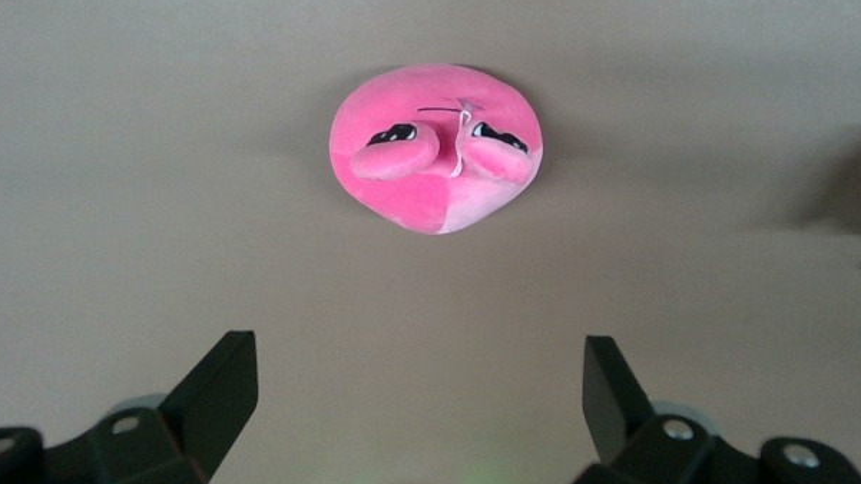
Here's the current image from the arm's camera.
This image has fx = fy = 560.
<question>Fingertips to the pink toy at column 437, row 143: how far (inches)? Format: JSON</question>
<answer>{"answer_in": 10.2}</answer>
